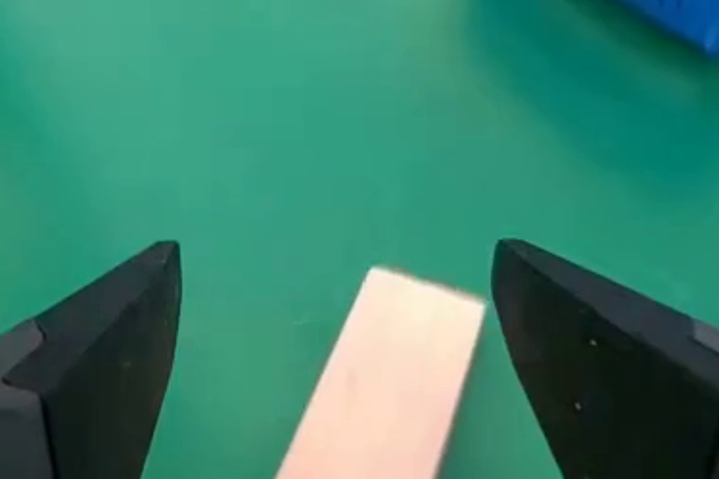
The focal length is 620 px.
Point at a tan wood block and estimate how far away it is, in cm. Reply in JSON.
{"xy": [378, 382], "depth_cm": 13.8}
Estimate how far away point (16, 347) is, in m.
0.066
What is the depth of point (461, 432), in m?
0.141
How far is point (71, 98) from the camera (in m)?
0.243
